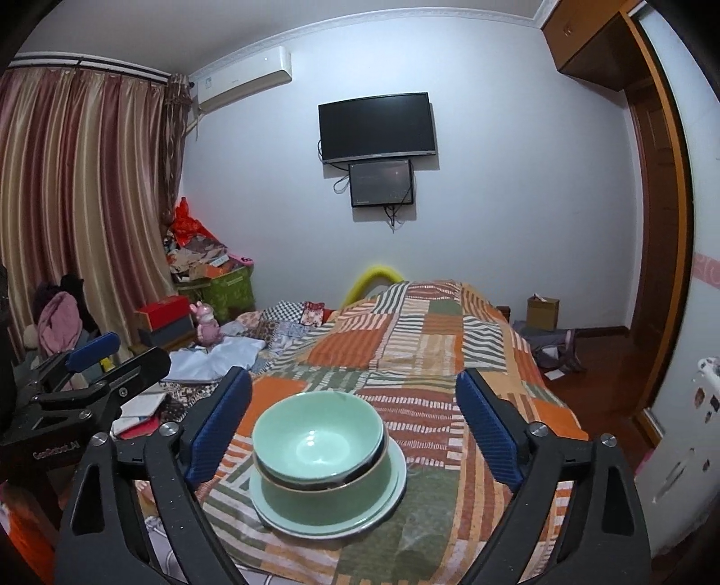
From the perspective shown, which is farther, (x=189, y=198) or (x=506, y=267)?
(x=189, y=198)

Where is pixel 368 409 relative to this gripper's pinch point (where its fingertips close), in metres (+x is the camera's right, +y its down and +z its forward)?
(0.018, 0.095, 0.185)

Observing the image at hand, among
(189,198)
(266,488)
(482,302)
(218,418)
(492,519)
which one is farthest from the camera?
(189,198)

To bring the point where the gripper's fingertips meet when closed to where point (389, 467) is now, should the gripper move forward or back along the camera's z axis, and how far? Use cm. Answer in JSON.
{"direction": "forward", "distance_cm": 14.7}

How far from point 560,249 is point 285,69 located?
2.319 m

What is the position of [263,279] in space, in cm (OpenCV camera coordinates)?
(-69.6, -15.4, 210.2)

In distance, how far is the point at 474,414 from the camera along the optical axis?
3.90 inches

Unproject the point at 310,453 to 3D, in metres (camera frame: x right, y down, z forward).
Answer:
(-0.050, 0.189, 0.299)

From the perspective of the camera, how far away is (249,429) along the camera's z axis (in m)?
0.410

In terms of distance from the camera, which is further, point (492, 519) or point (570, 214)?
point (570, 214)

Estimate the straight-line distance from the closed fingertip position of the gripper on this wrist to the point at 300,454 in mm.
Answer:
238

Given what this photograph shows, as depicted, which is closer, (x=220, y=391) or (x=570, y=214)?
(x=220, y=391)

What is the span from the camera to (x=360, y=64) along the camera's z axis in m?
1.431

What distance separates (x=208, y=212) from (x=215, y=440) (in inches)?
94.71

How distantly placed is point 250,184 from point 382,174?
100.9cm

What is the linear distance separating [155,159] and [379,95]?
5.806 feet

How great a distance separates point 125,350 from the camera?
4.362 ft

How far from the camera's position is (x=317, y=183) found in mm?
1783

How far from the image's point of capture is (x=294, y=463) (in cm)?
28.1

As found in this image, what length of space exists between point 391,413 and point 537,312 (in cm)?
144.9

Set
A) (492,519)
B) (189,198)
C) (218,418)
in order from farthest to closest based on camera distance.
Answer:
1. (189,198)
2. (492,519)
3. (218,418)

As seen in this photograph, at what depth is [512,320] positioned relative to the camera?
173.0cm

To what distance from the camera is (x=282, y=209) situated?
1.897m

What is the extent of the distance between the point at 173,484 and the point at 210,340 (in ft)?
4.301

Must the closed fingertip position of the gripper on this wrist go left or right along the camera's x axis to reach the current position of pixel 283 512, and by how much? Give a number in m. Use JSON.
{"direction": "left", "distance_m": 0.076}

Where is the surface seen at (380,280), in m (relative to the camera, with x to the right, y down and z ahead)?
(0.192, -0.123, 1.874)

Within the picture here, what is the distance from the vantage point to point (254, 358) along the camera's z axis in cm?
100.7
